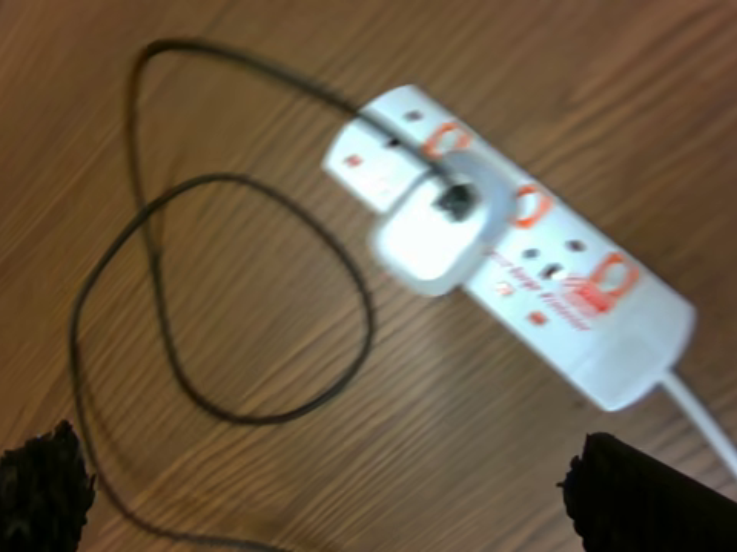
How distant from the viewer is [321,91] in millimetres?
312

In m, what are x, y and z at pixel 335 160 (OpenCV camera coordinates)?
(-0.019, -0.066, 0.284)

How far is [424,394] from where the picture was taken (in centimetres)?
30.2

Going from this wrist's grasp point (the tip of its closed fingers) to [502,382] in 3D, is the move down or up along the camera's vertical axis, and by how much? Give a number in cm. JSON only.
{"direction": "down", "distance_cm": 2.7}

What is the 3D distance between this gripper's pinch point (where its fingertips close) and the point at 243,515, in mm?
289

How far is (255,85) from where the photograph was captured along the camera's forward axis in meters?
0.323

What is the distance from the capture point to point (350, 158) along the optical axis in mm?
281

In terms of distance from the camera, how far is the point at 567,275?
0.253 m

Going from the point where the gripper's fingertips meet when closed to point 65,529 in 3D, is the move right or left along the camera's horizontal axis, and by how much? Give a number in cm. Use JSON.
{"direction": "left", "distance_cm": 4.7}

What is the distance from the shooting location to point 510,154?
11.15 inches

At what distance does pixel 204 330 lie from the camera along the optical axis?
0.341 metres

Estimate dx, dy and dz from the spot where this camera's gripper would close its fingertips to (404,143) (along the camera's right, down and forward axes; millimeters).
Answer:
(25, -107, 178)

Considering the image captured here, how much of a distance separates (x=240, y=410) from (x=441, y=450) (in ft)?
0.446

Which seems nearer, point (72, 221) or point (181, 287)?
point (181, 287)

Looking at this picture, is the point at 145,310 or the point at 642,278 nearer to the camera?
the point at 642,278

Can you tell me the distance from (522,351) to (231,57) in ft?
0.865

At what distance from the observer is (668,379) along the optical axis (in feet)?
0.835

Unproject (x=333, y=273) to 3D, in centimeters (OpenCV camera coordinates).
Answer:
(-2.2, -0.1, 31.4)

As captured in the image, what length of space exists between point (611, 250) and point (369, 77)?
169mm

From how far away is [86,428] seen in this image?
0.373 metres

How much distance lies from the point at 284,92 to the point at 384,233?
13.7 cm

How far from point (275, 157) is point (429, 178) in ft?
0.416

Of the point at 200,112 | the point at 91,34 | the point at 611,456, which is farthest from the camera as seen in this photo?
the point at 91,34

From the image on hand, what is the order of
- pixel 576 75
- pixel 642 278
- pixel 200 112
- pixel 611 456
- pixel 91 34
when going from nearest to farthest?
1. pixel 611 456
2. pixel 642 278
3. pixel 576 75
4. pixel 200 112
5. pixel 91 34

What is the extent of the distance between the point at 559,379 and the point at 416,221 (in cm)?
12.5

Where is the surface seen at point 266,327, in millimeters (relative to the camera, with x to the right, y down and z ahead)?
(-68, 34, 328)

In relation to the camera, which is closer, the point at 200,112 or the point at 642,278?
the point at 642,278
